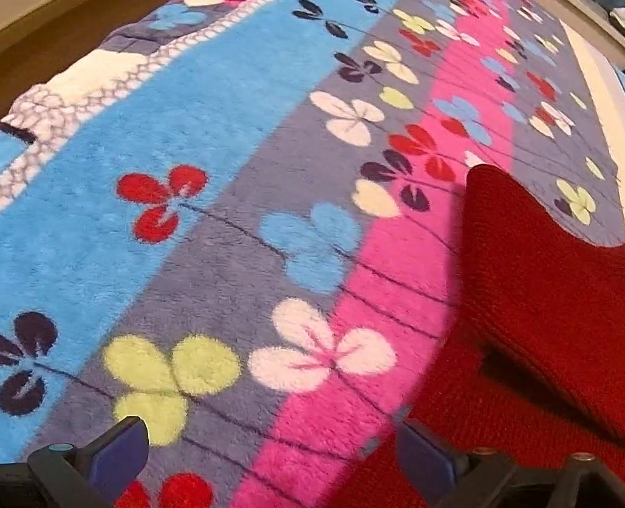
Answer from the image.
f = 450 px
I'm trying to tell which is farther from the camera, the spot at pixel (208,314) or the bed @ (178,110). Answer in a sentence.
The bed @ (178,110) lies farther out.

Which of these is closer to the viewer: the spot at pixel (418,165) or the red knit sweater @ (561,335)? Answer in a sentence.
That would be the red knit sweater @ (561,335).

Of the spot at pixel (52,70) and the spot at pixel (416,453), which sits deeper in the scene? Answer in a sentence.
The spot at pixel (52,70) lies farther out.

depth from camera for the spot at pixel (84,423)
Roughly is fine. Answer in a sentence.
The spot at pixel (84,423) sits about 0.18 m away.

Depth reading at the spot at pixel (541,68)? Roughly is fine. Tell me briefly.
Around 0.70 m.

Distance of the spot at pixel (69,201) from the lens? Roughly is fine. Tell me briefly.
About 0.25 m.

